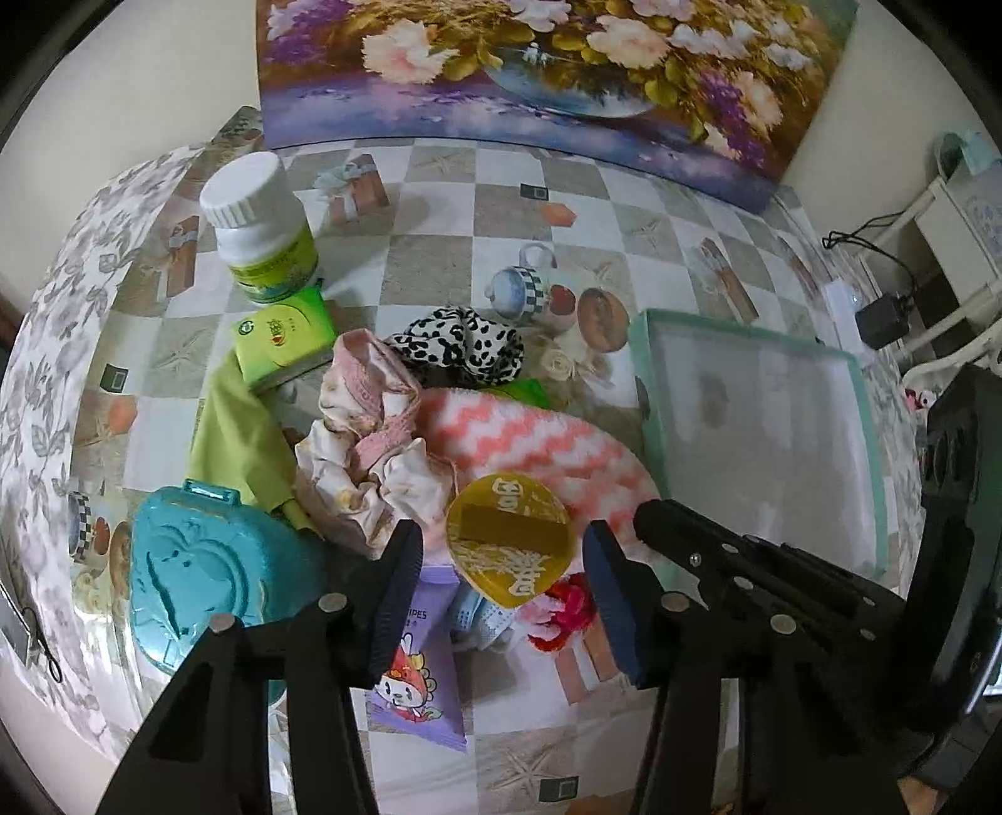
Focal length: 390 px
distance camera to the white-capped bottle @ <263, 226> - 16 cm
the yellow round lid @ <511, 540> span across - 5 cm
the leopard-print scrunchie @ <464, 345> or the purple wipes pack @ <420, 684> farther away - the leopard-print scrunchie
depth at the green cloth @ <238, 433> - 17 cm
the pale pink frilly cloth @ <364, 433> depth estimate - 16 cm
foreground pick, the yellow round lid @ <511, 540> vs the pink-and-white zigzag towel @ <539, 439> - the yellow round lid
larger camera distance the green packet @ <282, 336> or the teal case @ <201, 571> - the green packet
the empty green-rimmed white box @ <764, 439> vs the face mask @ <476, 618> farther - the empty green-rimmed white box
